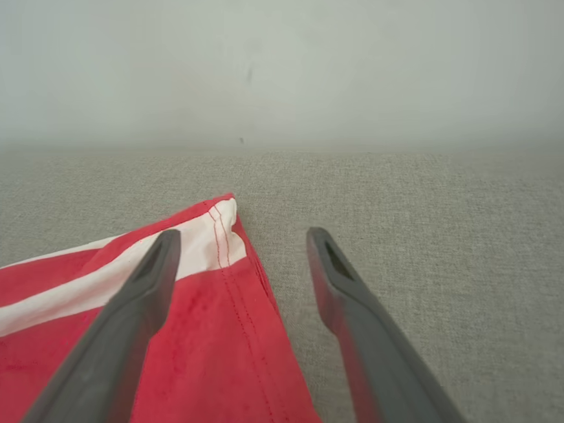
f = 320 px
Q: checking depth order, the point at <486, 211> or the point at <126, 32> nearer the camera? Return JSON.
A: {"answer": "point at <486, 211>"}
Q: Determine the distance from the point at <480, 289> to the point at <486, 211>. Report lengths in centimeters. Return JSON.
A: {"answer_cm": 5.3}
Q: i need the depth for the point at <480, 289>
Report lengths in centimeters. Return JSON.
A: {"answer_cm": 15.5}
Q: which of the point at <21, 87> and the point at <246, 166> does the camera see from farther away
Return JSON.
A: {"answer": "point at <21, 87>"}
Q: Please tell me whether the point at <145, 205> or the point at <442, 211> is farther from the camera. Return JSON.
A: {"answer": "point at <145, 205>"}
